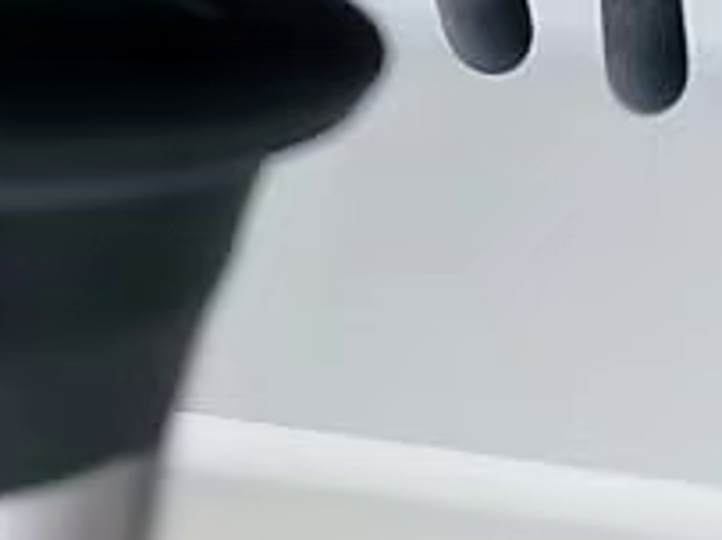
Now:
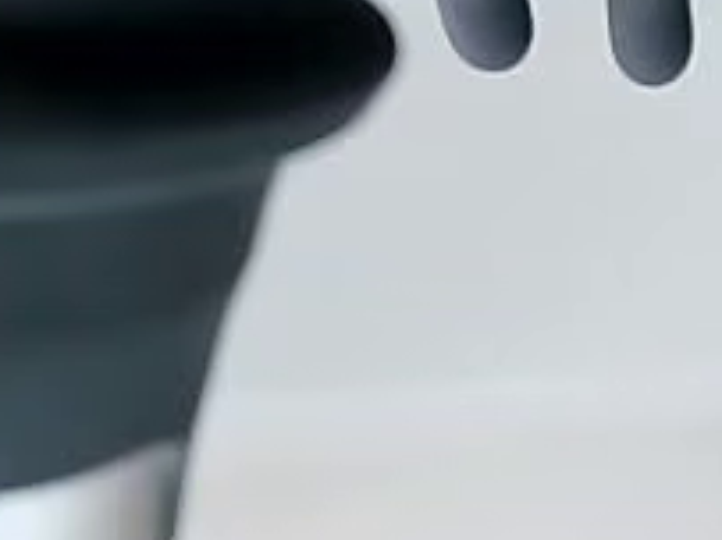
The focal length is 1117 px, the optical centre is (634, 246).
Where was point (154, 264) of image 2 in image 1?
on the gripper
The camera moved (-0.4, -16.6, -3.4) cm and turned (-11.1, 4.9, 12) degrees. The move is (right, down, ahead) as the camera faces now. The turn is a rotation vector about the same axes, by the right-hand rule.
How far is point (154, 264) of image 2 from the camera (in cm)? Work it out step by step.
In image 1: it moves with the camera, so can't triangulate
Depth by eye ≈ 9.1 cm
